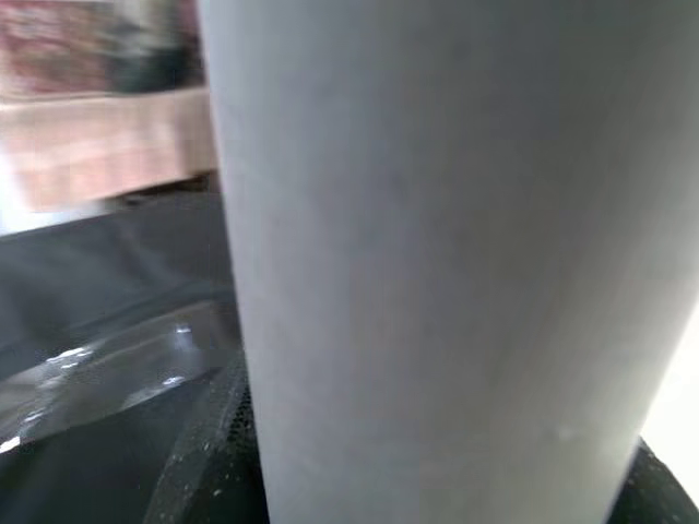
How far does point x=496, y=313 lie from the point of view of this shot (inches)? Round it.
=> 2 in
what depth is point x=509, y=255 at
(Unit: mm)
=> 44 mm
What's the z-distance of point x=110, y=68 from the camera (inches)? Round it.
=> 31 in
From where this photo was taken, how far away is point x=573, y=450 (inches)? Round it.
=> 2 in
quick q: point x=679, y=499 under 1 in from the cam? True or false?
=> false
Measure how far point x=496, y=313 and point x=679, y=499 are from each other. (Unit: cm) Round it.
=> 4 cm
